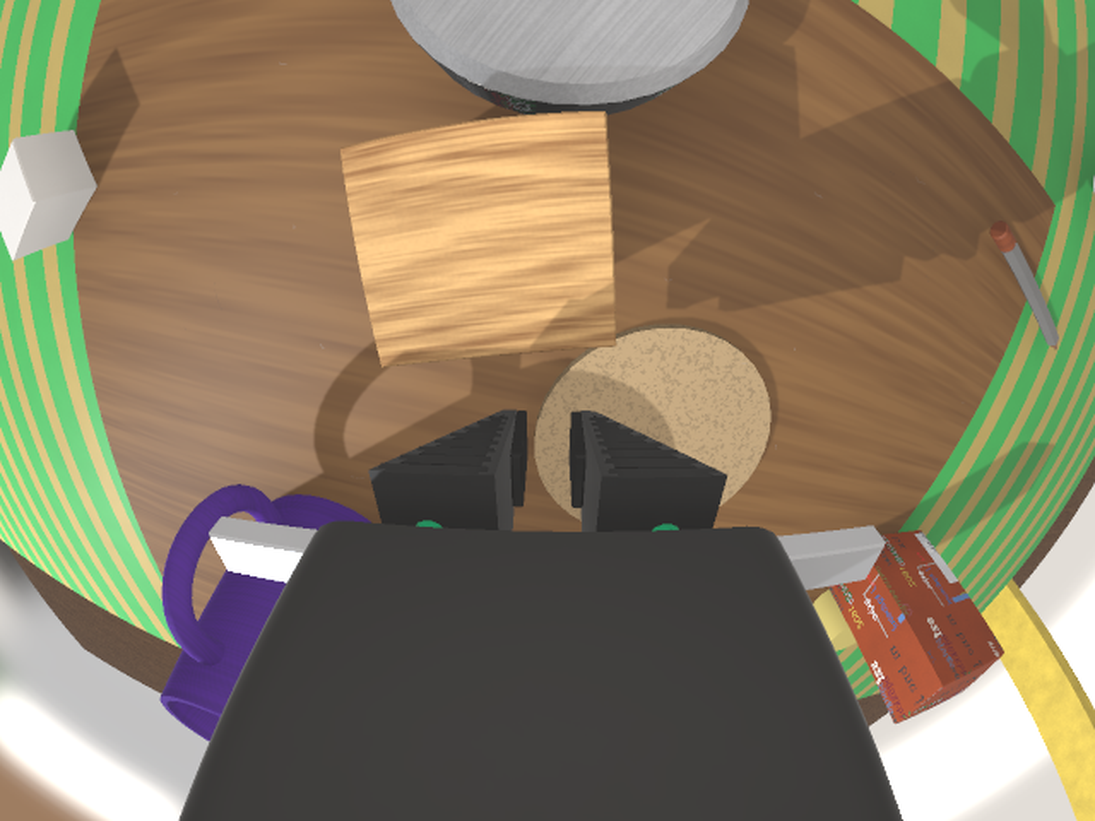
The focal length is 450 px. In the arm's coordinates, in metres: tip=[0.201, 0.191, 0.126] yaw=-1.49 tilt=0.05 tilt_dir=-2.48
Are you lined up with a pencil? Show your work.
Pencil: pixel (1025, 279)
Going straight down, the gripper lands at: (545, 363)
Gap right in the image ≈ 0.219 m
Gap up in the image ≈ 0.056 m
Image right, in the arm's axes = (cos(yaw), sin(yaw)) = (cos(-1.49), sin(-1.49)) = (0.081, -0.997)
Image up, in the arm's axes = (-sin(yaw), cos(yaw)) = (0.997, 0.081)
Move = gap right · image right + gap up · image up = 0.219 · (0.081, -0.997) + 0.056 · (0.997, 0.081) = (0.074, -0.214) m
Target = tip + move = (0.201, 0.191) + (0.074, -0.214) = (0.275, -0.023) m
Length of the move = √(0.074² + (-0.214)²) = 0.226 m
Lined up (within 0.02 m)? 0.226 ≥ 0.02, so no
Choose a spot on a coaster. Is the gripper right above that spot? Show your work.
Coaster: pixel (661, 401)
Going straight down, the gripper lands at: (545, 363)
Gap right in the image ≈ 0.039 m
Gap up in the image ≈ -0.011 m
Image right, in the arm's axes = (cos(yaw), sin(yaw)) = (cos(-1.49), sin(-1.49)) = (0.081, -0.997)
Image up, in the arm's axes = (-sin(yaw), cos(yaw)) = (0.997, 0.081)
Move = gap right · image right + gap up · image up = 0.039 · (0.081, -0.997) + (-0.011) · (0.997, 0.081) = (-0.008, -0.040) m
Target = tip + move = (0.201, 0.191) + (-0.008, -0.040) = (0.193, 0.151) m
Length of the move = √((-0.008)² + (-0.040)²) = 0.041 m
Lined up (within 0.02 m)? 0.041 ≥ 0.02, so no
